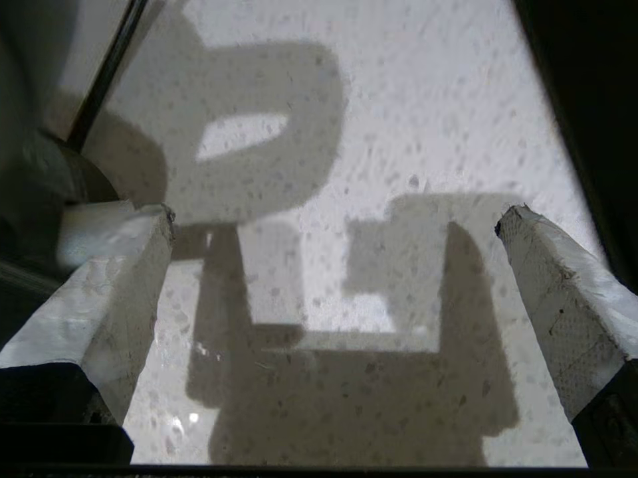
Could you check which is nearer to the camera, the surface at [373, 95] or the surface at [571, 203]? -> The surface at [571, 203] is the nearer one.
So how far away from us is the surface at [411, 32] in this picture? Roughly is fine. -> 19 cm or so.
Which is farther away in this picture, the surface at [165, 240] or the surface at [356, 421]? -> The surface at [356, 421] sits farther back.
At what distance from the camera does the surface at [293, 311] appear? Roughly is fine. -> Its depth is about 15 cm.
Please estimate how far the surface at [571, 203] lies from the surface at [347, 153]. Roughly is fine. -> My estimate is 8 cm.
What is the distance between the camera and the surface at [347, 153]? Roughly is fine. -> Roughly 17 cm.
